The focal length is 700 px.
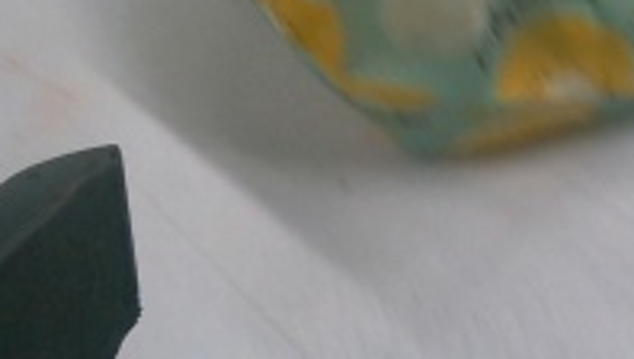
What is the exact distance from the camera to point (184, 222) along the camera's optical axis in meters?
0.220

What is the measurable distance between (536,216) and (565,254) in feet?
0.048

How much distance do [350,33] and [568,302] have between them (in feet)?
0.315

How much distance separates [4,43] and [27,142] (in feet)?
0.190

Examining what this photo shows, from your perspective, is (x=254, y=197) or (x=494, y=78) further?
(x=254, y=197)

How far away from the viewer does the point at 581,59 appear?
19.8cm

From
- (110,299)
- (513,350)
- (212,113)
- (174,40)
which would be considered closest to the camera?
(110,299)

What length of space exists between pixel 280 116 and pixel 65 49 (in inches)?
3.82

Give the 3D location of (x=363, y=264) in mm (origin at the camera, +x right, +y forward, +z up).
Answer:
(14, 199, -24)

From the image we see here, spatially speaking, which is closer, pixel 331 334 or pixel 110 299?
pixel 110 299

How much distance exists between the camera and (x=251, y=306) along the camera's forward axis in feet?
0.658

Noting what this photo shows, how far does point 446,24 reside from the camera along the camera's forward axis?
0.186 m

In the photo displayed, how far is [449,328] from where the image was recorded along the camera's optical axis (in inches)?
7.26

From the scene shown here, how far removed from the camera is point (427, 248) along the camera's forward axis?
0.199 m

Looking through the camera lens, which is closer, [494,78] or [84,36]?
[494,78]

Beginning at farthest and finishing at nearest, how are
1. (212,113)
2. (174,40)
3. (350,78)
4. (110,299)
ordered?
(174,40) → (212,113) → (350,78) → (110,299)

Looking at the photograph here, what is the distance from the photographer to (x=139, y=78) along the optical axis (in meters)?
0.262

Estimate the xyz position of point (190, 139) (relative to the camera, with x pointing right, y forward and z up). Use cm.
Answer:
(-4.1, 23.8, 1.4)

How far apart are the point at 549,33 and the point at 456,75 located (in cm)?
3.0

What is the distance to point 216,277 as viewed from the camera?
208mm

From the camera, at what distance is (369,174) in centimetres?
21.7

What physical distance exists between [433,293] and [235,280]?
0.057 metres

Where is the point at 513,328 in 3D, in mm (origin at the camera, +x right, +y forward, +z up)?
(53, 183, -40)
